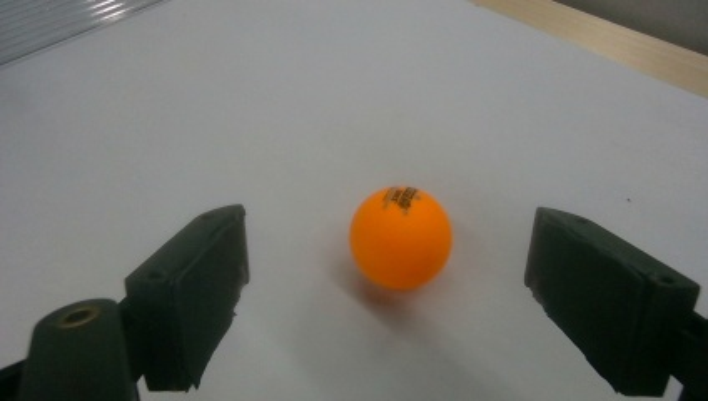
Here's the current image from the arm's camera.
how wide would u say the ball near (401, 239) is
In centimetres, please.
3.9 centimetres.
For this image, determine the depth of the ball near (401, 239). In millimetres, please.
129 millimetres.
